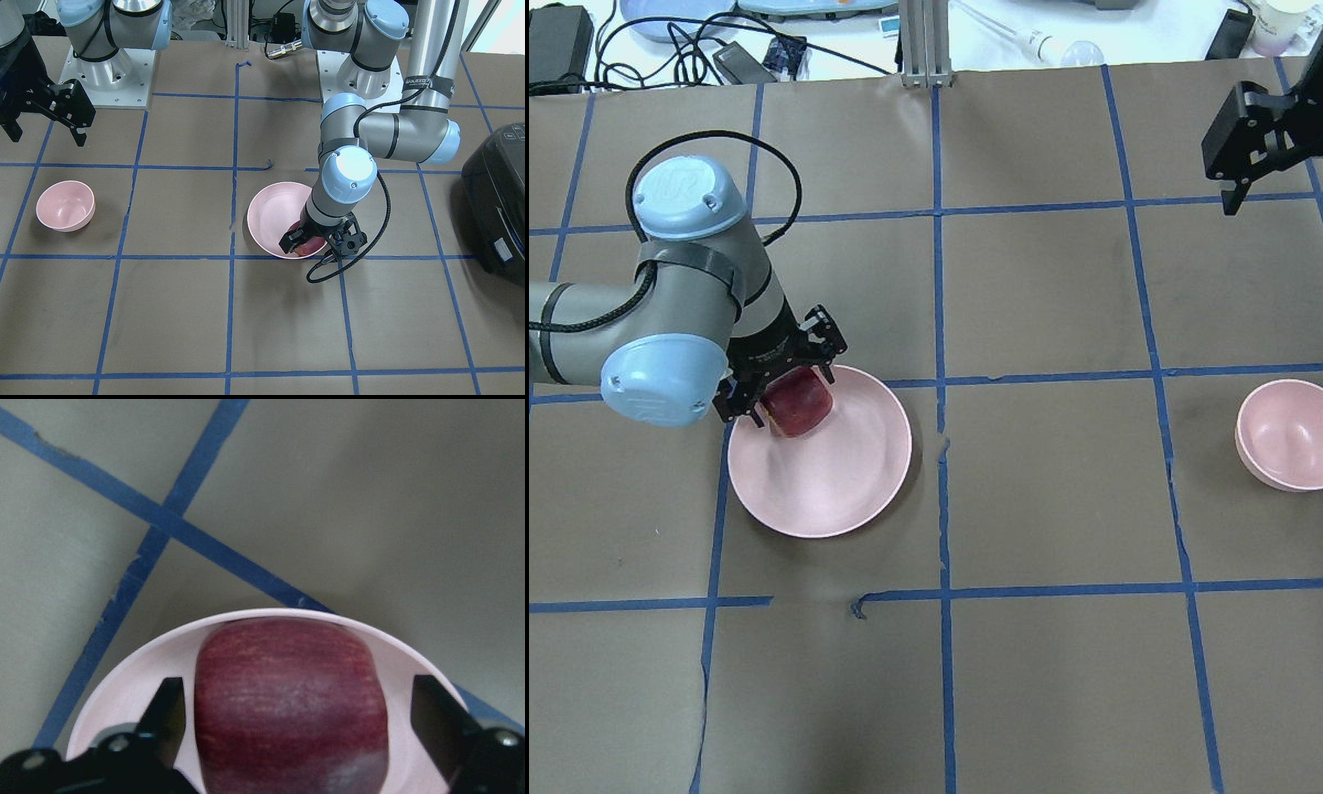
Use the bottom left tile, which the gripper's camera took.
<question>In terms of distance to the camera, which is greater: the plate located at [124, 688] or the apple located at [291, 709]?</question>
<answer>The plate, I'd say.</answer>
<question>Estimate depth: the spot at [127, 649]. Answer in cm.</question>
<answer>It's 18.6 centimetres away.</answer>
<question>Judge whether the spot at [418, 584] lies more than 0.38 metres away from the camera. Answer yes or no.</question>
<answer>No</answer>
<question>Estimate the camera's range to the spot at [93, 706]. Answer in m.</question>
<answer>The spot at [93, 706] sits about 0.164 metres away.</answer>
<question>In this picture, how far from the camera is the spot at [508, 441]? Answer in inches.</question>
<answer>I'd estimate 6.2 inches.</answer>
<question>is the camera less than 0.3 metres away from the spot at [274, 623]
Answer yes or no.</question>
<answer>Yes</answer>
